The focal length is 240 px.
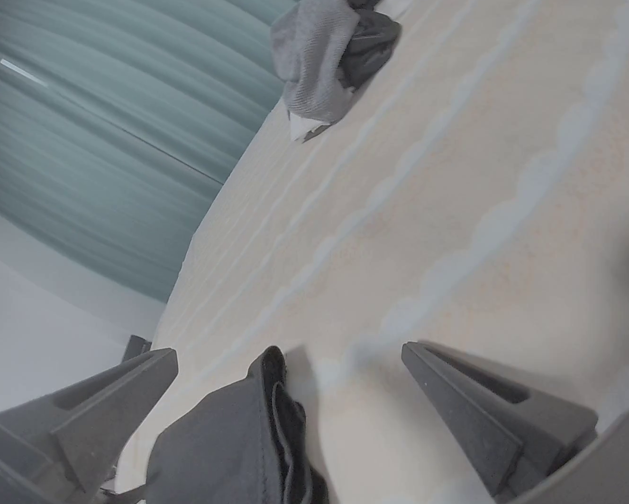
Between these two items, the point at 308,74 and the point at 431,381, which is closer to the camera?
the point at 431,381

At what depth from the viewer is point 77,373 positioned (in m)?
1.529

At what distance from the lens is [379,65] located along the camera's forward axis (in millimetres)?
230

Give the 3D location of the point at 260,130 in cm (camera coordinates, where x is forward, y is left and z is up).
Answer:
(97.6, 22.6, 52.7)

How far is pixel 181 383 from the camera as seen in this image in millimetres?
334

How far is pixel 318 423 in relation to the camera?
0.117m

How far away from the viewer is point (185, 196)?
159.6cm

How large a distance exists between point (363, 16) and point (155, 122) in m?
1.539

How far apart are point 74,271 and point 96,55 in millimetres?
1996

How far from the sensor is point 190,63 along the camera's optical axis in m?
1.040

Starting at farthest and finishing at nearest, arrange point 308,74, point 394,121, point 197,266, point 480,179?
point 197,266, point 308,74, point 394,121, point 480,179

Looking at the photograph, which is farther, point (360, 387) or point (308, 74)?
point (308, 74)

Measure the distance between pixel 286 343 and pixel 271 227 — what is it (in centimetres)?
16.1

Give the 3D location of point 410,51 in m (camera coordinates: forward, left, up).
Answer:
(0.193, -0.102, 0.195)

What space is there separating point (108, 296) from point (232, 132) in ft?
6.636

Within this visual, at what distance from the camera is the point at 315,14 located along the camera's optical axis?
0.680 feet

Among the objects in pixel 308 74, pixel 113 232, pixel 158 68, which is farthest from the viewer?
pixel 113 232

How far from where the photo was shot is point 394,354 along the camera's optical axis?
0.343ft

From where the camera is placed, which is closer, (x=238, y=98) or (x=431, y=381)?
(x=431, y=381)

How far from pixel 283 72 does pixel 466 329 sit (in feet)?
1.179

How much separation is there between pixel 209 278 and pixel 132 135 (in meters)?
1.479

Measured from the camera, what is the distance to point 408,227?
128 millimetres

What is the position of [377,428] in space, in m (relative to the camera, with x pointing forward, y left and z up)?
(0.093, -0.028, -0.075)
